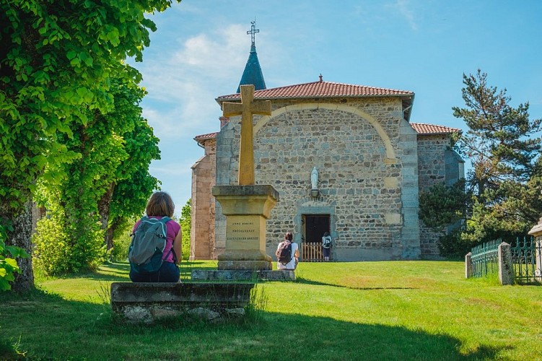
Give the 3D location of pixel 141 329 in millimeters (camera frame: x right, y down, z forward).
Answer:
(-1242, 1433, 5449)

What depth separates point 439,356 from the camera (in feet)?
15.3

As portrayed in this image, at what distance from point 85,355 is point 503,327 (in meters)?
4.32

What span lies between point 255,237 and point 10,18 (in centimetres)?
649

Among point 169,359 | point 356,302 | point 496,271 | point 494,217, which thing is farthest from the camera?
point 494,217

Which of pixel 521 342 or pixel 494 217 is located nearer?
pixel 521 342

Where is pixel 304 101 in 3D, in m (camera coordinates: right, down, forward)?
(1.38, -3.22, 23.06)

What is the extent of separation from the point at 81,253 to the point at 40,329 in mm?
8883

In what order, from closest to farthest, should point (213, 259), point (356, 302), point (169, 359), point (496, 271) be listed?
1. point (169, 359)
2. point (356, 302)
3. point (496, 271)
4. point (213, 259)

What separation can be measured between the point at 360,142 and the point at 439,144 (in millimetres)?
4062

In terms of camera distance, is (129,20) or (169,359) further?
(129,20)

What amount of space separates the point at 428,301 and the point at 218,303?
3.99m

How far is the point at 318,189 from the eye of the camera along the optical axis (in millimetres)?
22672

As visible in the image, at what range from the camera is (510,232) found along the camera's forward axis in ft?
66.3

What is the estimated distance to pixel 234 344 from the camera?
4977 millimetres

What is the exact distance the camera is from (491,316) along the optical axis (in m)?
6.92

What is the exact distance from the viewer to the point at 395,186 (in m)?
22.3

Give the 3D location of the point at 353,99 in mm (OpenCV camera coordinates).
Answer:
(3348, -3275, 22859)

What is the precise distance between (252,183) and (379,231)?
11.6 meters

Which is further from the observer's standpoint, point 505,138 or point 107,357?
point 505,138

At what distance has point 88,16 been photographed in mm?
6457

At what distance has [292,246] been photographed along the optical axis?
1302 cm

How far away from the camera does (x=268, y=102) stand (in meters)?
12.4
